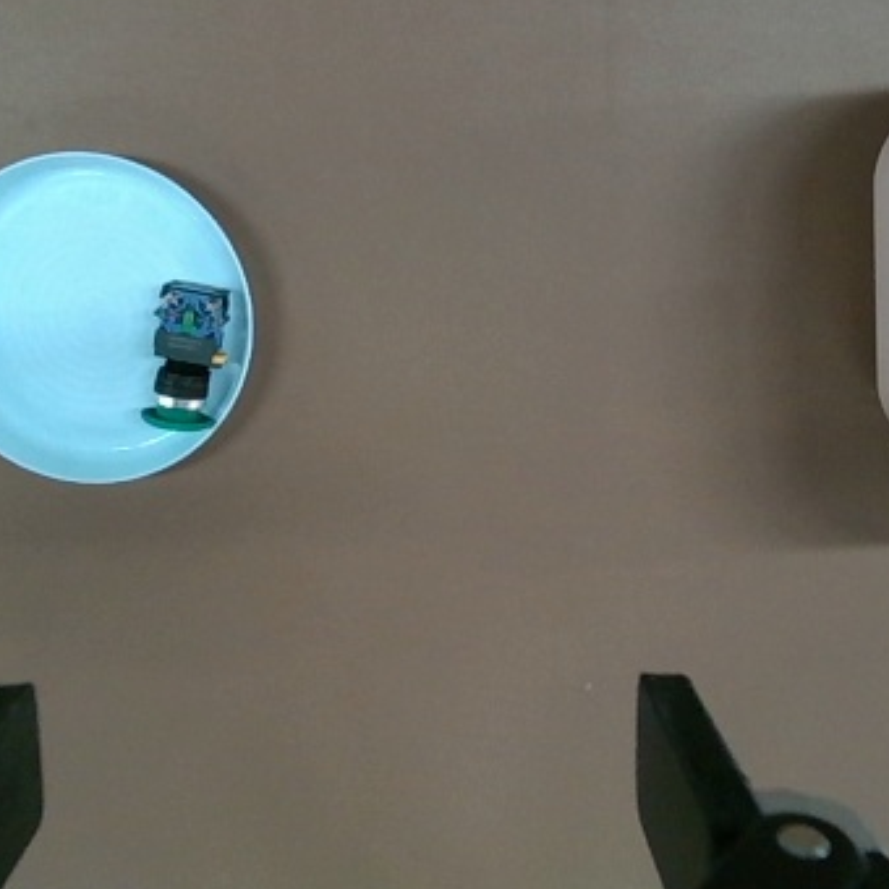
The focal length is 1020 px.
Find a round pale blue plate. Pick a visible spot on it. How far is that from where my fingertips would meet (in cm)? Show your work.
Where the fingertips would meet: at (344, 698), depth ≈ 16.4 cm
Round pale blue plate: at (48, 265), depth ≈ 56.3 cm
Ahead = object depth - fingertip depth = 56.3 - 16.4 = 39.9 cm
Right of the fingertips ≈ -19.0 cm
Down from the fingertips ≈ -9.0 cm
Distance = √(ahead² + right² + down²) = √(39.9² + (-19.0)² + (-9.0)²) = 45.1 cm
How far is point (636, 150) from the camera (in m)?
0.55
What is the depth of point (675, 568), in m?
0.58
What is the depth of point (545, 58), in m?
0.54
